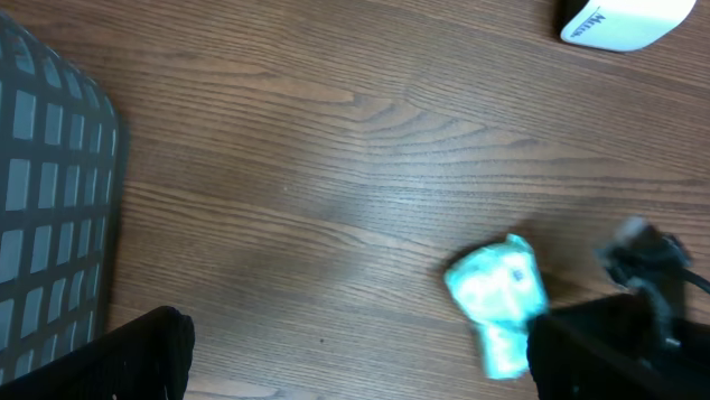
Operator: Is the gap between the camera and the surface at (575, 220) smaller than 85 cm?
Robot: yes
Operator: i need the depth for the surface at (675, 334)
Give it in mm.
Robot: 237 mm
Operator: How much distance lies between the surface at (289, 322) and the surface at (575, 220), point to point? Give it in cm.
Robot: 29.6 cm
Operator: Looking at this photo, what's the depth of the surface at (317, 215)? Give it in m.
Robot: 0.338 m
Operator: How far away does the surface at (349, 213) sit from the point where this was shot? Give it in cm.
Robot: 34.0 cm
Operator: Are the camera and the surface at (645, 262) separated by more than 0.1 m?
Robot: yes
